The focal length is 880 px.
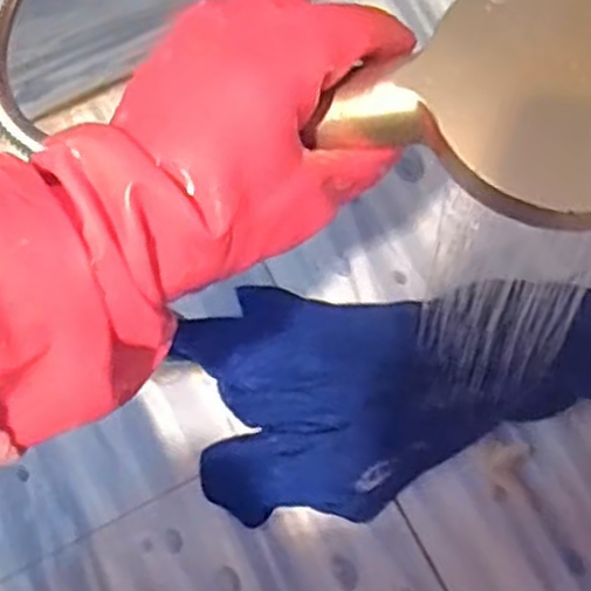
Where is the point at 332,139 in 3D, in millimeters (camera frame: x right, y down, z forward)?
(14, -59, 337)

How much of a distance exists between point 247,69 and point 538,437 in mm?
409

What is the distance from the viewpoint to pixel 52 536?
23.15 inches

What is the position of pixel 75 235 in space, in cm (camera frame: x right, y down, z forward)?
(-7.0, -1.9, 27.8)

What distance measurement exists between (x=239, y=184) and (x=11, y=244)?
0.251ft

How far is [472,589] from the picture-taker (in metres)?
0.591

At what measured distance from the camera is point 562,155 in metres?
0.313

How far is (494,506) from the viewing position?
0.607 metres

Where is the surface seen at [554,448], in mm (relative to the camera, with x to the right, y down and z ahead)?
(177, 105, 617)

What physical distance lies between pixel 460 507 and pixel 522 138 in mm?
354

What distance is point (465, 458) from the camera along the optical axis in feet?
2.017

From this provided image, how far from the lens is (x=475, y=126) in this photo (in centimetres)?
31.4

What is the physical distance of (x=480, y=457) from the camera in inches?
24.21

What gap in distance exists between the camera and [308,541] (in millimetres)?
592

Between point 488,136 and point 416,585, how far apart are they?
368 millimetres

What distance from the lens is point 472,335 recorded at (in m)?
0.607

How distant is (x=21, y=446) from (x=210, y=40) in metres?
0.161

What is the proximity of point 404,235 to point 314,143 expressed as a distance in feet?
1.044

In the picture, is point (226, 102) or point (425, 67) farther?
point (425, 67)
